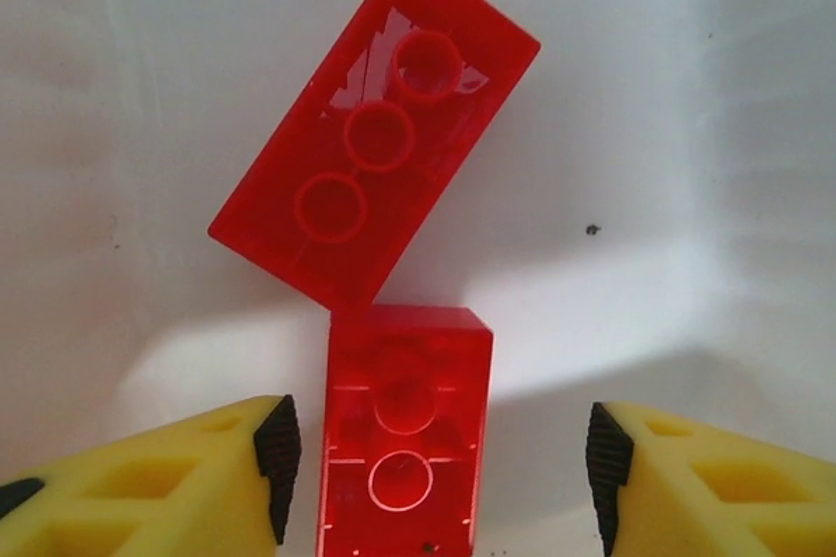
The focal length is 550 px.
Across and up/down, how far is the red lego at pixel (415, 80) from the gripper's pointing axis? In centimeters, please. 0.5 cm left, 5.2 cm up.
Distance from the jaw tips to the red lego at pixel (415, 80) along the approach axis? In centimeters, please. 3.2 cm forward.
